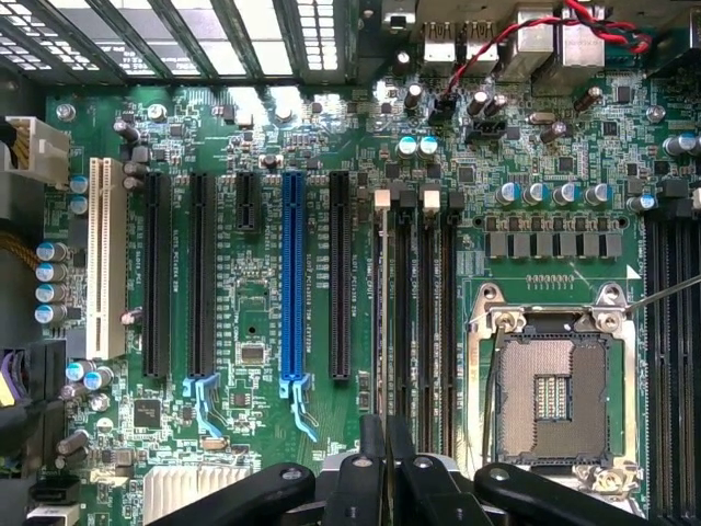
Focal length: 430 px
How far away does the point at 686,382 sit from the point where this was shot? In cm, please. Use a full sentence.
In camera coordinates, the point at 686,382 has a depth of 19.4 cm.

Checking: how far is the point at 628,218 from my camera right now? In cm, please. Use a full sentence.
The point at 628,218 sits 19.7 cm from the camera.

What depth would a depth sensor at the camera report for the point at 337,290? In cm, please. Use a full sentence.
The camera's distance to the point at 337,290 comes out to 19.4 cm.

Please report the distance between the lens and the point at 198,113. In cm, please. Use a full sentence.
Looking through the camera, the point at 198,113 is about 19.9 cm away.

